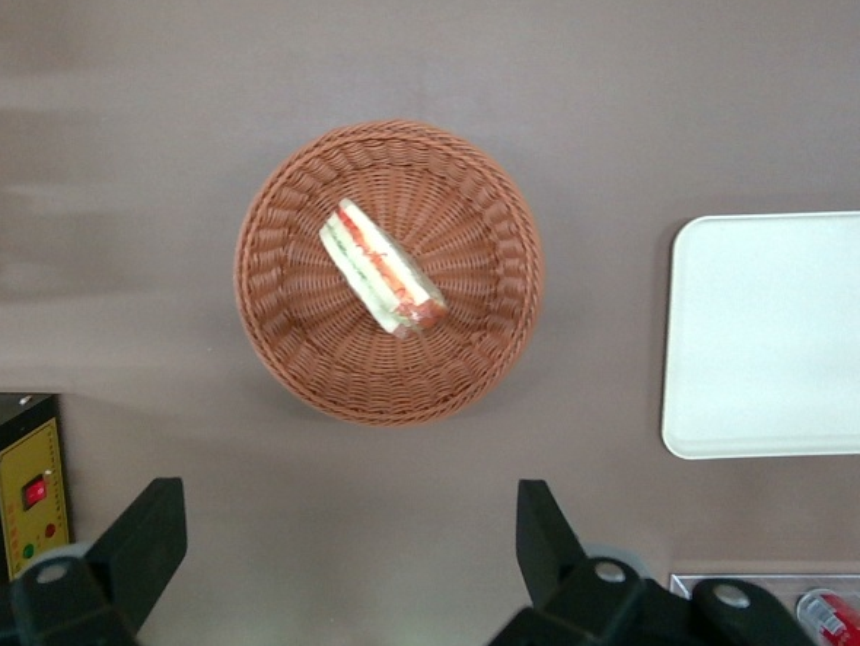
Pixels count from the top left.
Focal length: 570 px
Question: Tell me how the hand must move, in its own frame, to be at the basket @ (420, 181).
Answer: 3.7 centimeters to the right / 10.8 centimeters up / 42.1 centimeters forward

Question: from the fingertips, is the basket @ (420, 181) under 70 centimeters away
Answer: Yes

